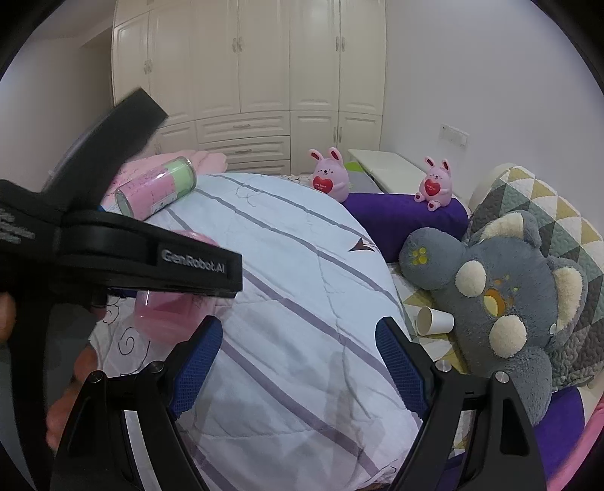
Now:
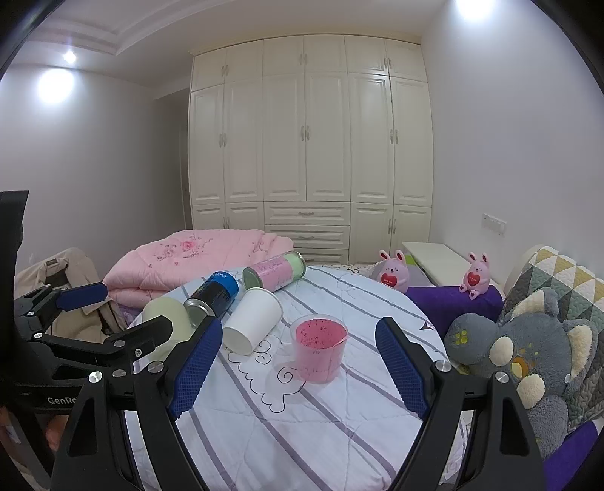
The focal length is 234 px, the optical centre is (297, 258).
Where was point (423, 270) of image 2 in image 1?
[372, 178]
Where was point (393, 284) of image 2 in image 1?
[328, 189]
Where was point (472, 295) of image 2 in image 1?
[431, 207]
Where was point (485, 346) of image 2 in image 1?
[449, 270]
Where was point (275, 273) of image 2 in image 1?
[147, 189]
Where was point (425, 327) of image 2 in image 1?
[360, 246]
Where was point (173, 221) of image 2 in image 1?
hidden
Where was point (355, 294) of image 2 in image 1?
[257, 201]
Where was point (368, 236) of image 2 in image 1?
[311, 145]
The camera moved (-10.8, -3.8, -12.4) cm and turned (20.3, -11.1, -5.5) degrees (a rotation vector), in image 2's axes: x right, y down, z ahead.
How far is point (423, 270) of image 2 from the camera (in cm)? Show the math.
Same point in image 1: (372, 178)
Lens distortion: too large to triangulate
Depth by eye ~ 122.9 cm
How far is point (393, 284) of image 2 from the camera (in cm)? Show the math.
Same point in image 1: (328, 189)
Lens distortion: too large to triangulate
Depth by eye ~ 69.2 cm
